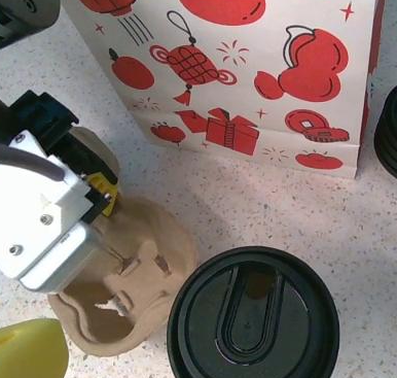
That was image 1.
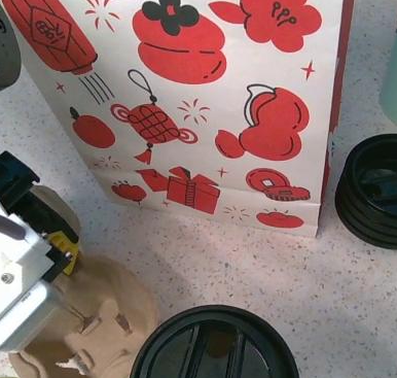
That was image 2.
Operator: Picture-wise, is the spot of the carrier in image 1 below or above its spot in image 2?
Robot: above
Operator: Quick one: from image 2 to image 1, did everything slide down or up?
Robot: up
